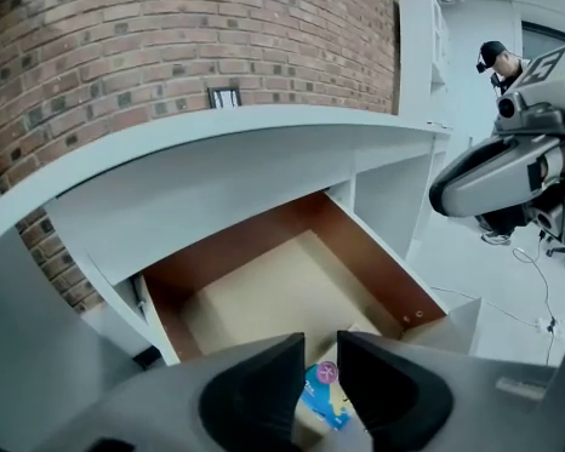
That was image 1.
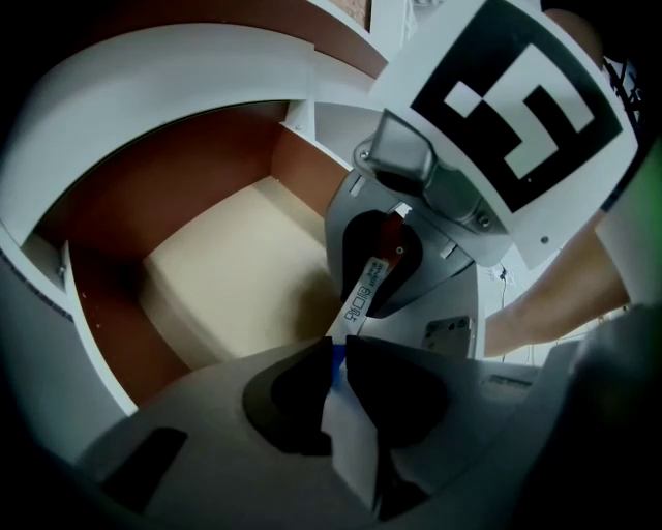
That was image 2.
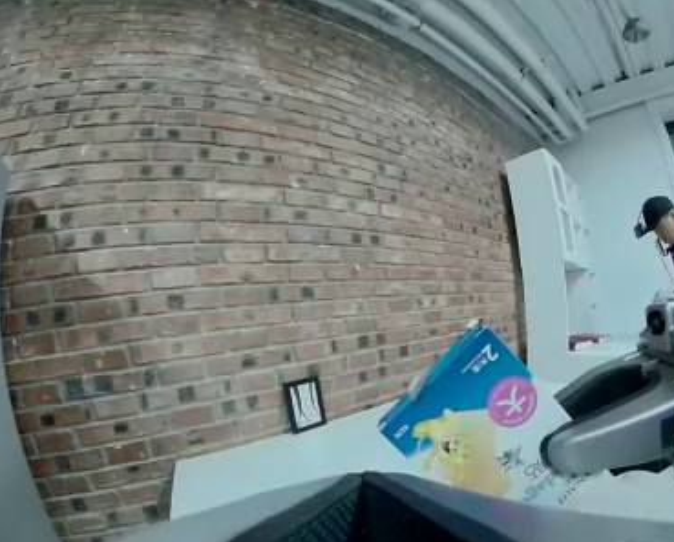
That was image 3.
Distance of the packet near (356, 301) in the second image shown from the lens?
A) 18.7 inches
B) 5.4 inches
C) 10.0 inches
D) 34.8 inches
B
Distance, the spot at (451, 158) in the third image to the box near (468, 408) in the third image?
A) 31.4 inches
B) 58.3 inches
B
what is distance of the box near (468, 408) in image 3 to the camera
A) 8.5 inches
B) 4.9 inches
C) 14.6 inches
B
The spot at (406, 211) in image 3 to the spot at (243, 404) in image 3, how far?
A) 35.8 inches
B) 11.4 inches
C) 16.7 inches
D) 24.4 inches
A
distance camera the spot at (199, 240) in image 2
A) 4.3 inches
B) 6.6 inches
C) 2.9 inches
B
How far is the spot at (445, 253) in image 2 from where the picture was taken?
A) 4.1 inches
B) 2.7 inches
A
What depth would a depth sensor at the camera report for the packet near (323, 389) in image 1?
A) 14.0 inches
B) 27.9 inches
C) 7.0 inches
C
